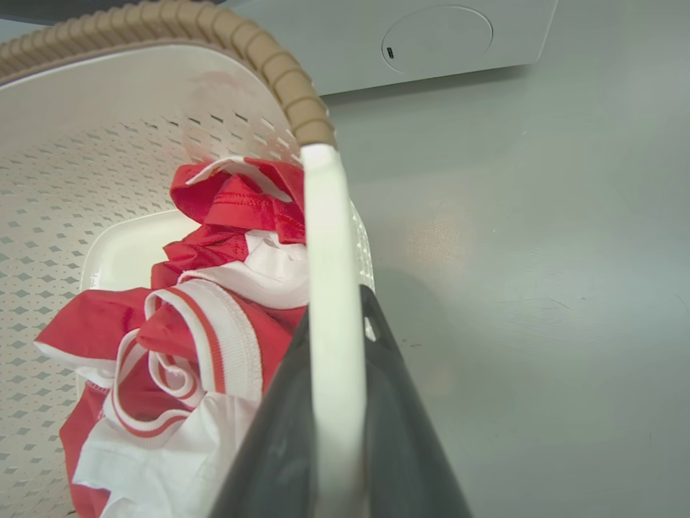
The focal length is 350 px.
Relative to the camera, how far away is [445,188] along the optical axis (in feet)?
0.904

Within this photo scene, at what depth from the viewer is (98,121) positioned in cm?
20.6

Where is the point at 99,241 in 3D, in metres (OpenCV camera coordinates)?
(-0.202, -0.014, 0.296)

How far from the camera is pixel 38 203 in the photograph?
0.830ft

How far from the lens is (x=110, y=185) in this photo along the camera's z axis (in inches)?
10.31

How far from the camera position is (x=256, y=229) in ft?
0.641

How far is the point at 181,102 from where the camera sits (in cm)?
18.8

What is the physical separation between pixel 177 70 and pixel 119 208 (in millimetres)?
165

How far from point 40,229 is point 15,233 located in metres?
0.015

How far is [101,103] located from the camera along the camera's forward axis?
0.633 feet

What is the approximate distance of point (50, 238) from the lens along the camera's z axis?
27.0 cm

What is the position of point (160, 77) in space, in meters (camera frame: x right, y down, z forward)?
(-0.086, -0.084, 0.172)

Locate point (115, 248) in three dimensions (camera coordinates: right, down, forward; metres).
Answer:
(-0.187, -0.008, 0.293)

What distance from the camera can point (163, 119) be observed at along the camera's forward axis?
203 millimetres
